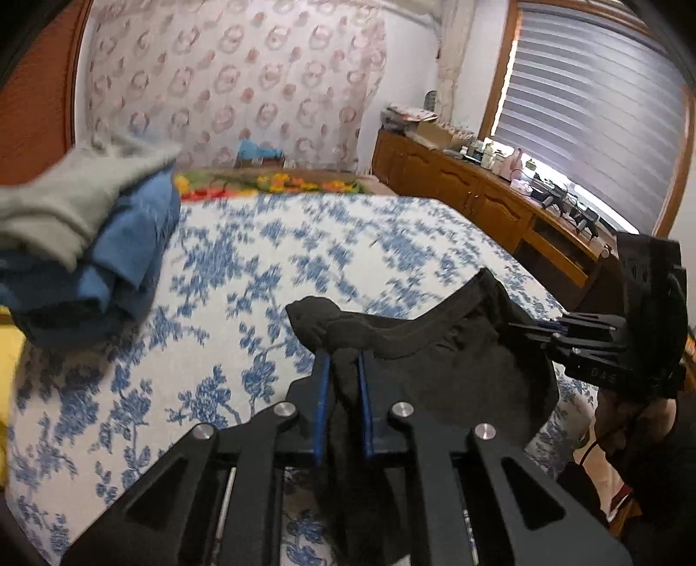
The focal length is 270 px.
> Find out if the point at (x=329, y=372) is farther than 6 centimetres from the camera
Yes.
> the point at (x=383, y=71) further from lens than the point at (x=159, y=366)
Yes.
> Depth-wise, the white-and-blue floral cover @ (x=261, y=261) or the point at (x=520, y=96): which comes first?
The white-and-blue floral cover @ (x=261, y=261).
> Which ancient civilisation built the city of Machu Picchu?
Machu Picchu was built by the Inca.
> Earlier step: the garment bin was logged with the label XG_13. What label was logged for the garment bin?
The garment bin was logged with the label XG_13.
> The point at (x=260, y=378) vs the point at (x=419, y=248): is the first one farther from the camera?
No.
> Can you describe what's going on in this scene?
A black gripper is holding a dark garment over a surface covered in white fabric with a blue floral pattern, and a second gripper device is held in a hand on the right. A stack of folded clothes sits on the left. Behind them are a patterned curtain, a long wooden cabinet with items on top, and a window with a striped blind.
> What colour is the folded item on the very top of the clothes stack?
It is grey.
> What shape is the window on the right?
Roughly rectangular
